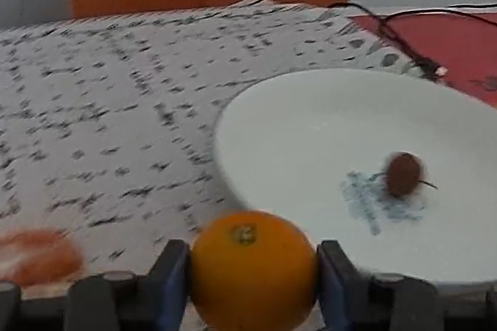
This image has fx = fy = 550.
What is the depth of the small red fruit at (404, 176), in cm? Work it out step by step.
True size: about 2.7 cm
Edge pixels: (404, 152), (404, 198)
Size in pixels = 198 - 152 = 46 px
Depth = focal length * true size / size in pixels = 550 * 2.7 / 46 = 32.3 cm
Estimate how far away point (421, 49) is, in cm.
56.1
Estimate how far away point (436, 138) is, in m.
0.355
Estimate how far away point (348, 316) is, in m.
0.099
